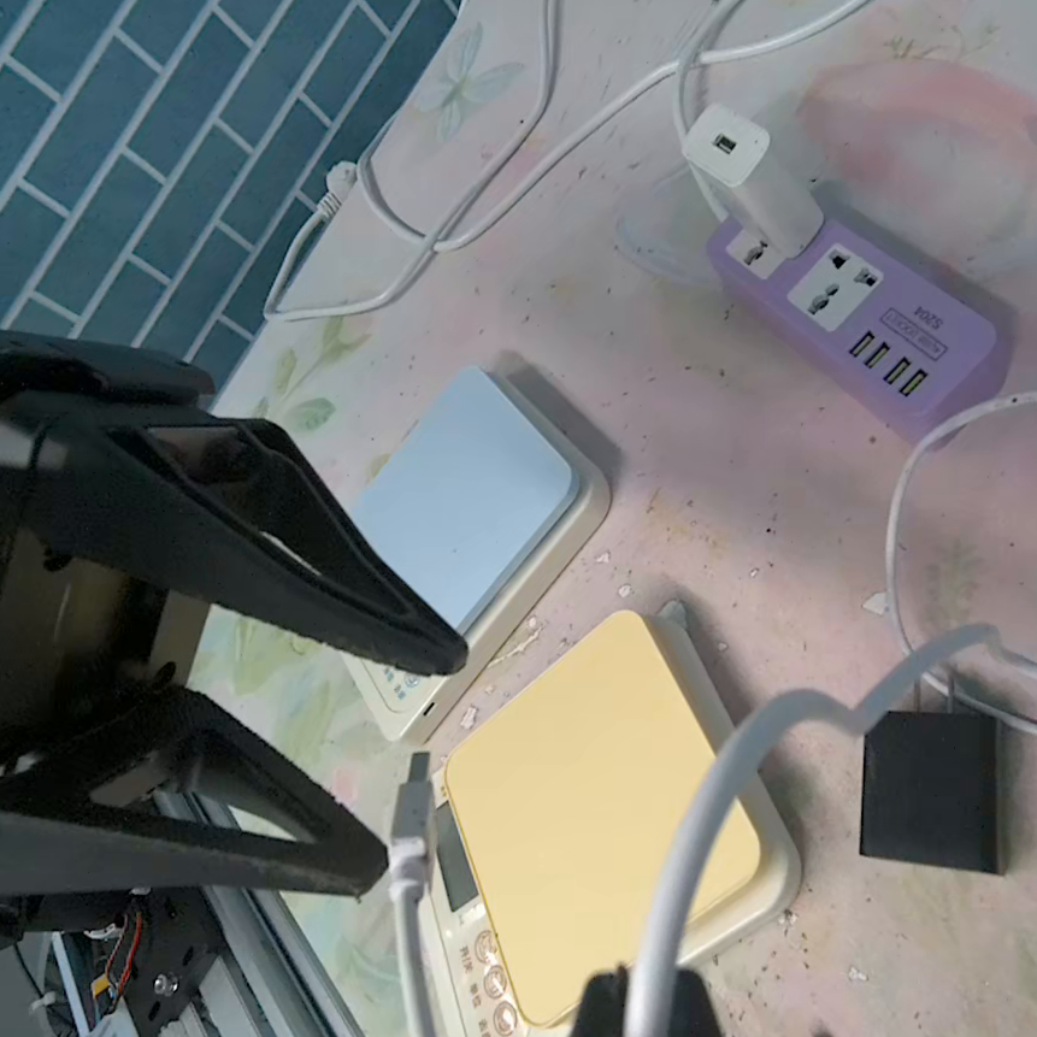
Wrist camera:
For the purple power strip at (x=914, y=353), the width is 2.3 inches.
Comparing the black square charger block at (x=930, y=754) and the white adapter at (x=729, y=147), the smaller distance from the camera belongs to the black square charger block.
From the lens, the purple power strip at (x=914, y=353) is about 13.8 inches away.
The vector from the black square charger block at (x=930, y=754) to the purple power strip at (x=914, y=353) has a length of 6.2 inches.
